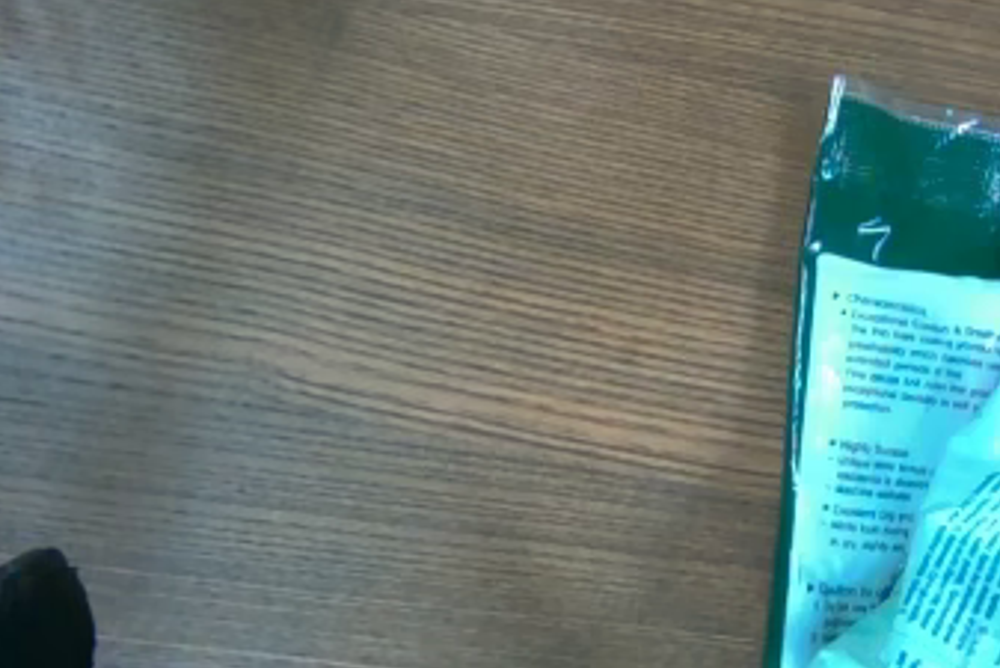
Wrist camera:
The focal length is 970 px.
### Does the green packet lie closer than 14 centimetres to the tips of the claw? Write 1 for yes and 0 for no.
0

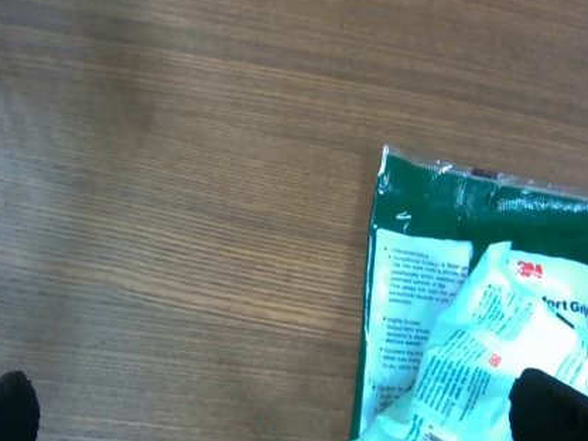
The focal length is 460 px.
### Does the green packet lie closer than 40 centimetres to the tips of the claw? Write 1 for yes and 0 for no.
1

